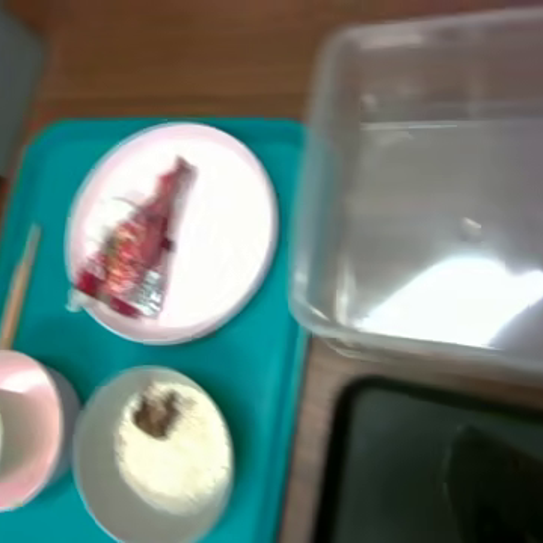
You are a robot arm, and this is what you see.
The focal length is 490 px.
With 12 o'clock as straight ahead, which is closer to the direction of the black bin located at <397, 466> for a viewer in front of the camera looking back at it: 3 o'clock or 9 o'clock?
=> 9 o'clock
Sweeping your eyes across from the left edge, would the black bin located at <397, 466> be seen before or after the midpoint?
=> after
